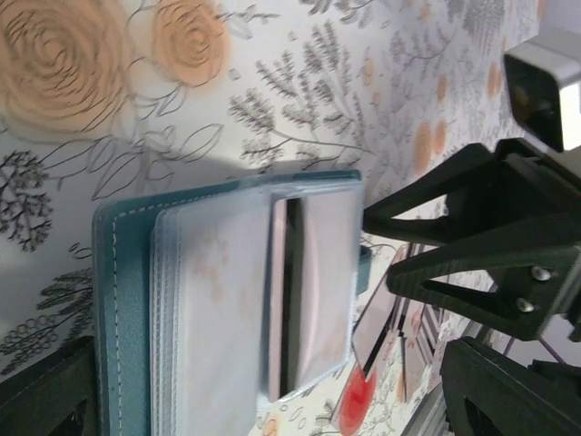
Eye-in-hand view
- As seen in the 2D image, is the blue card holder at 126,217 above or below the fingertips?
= above
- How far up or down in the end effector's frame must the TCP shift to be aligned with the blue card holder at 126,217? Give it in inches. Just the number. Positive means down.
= -1.3
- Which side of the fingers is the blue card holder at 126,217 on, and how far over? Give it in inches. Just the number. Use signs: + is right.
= -1.4
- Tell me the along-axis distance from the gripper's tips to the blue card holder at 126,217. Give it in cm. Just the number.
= 0.9
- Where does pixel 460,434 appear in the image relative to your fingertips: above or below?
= below
